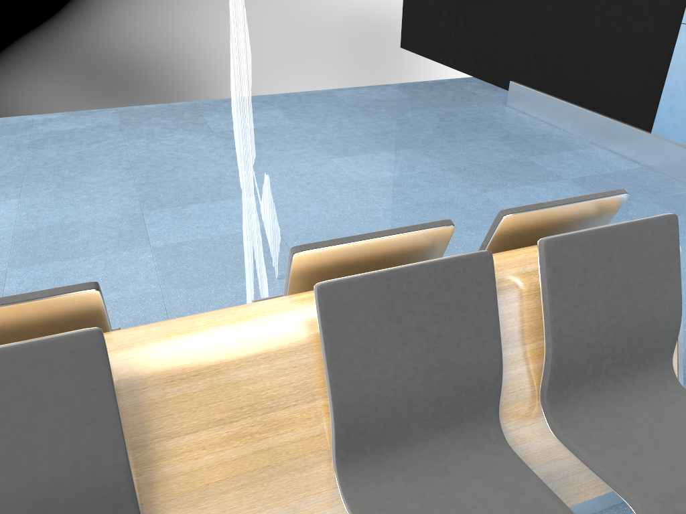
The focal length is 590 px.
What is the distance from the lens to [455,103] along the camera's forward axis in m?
6.14

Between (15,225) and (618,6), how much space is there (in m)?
4.96

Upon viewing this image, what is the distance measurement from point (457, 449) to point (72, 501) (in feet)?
3.13

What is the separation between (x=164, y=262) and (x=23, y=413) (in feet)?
6.85

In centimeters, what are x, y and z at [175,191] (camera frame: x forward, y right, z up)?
(409, -116, 45)

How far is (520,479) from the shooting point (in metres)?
1.53

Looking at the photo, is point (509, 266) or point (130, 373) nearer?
point (130, 373)

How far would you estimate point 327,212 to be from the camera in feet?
12.5

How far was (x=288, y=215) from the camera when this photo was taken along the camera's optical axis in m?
3.77

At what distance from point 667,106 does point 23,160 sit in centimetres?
486

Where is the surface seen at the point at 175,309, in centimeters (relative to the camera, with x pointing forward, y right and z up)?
(286, -80, -25)

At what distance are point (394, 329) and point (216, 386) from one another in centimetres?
45

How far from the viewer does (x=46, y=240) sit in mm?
3448

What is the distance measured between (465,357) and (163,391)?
2.49 feet

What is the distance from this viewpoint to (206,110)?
5.82 m

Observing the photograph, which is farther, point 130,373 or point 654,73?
point 654,73

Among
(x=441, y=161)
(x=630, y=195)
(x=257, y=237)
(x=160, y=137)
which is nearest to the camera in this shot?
(x=257, y=237)

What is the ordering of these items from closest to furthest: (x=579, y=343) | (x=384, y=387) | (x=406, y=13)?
1. (x=384, y=387)
2. (x=579, y=343)
3. (x=406, y=13)

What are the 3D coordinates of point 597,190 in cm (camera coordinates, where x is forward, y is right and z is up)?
(419, 180, 47)

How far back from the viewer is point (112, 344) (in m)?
1.37

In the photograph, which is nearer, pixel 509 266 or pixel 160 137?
pixel 509 266

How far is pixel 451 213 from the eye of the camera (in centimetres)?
384

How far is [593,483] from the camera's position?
1.89 m
